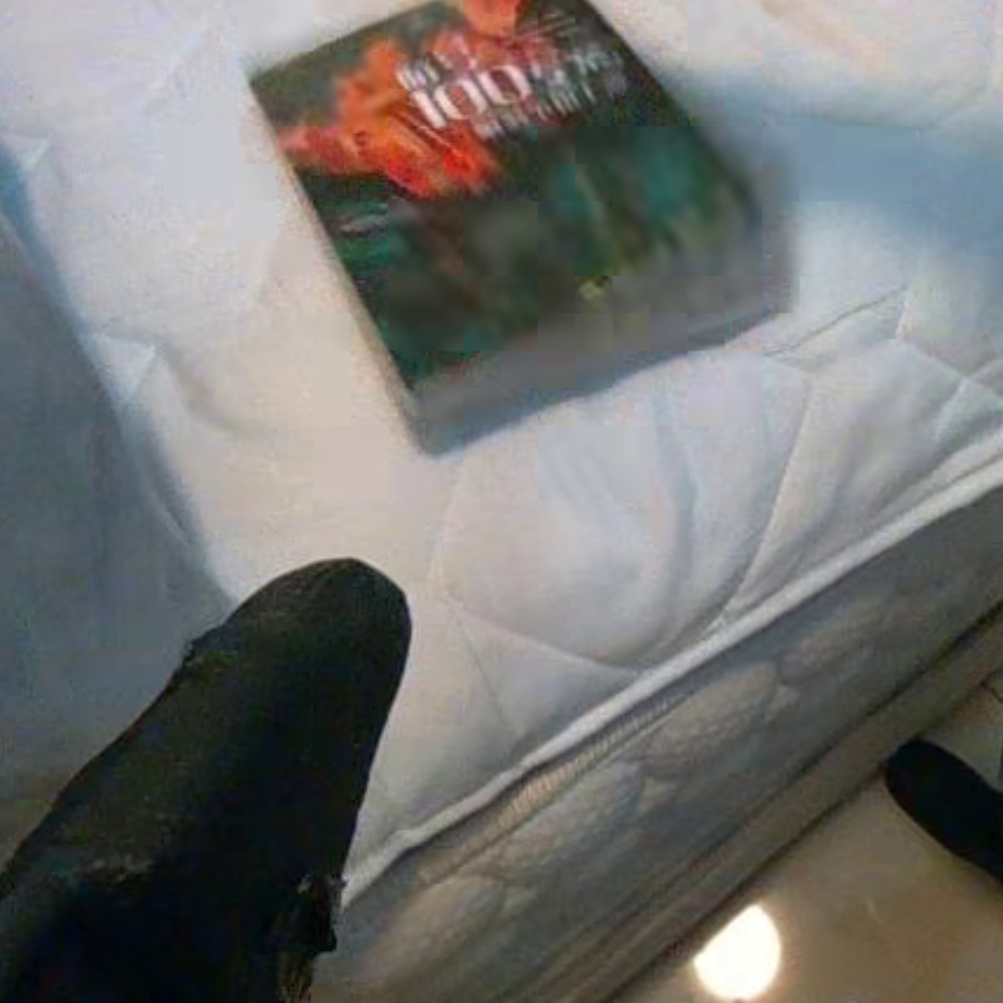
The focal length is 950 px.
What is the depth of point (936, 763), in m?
0.81
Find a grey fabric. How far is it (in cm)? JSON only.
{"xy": [33, 590], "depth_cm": 20.6}
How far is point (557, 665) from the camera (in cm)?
31.3
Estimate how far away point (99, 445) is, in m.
0.25
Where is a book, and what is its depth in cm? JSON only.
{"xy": [536, 227], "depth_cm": 33.4}
